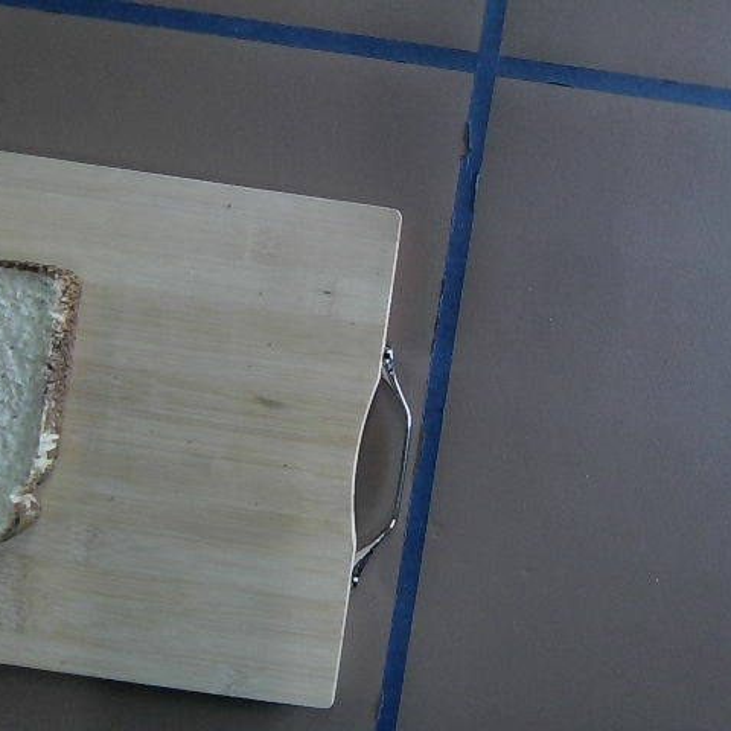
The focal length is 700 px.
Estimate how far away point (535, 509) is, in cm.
35.7
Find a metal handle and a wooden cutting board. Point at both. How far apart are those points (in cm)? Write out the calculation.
Metal handle: pixel (364, 555), depth ~ 35.5 cm
Wooden cutting board: pixel (185, 562), depth ~ 34.5 cm
Difference across the image ~ 8.8 cm
Depth difference = 35.5 - 34.5 = 1.0 cm
Total distance = sqrt(difference across the image**2 + depth difference**2) = sqrt(8.8**2 + 1.0**2) = 8.9 cm
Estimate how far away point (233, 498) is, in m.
0.34
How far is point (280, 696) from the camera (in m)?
0.35
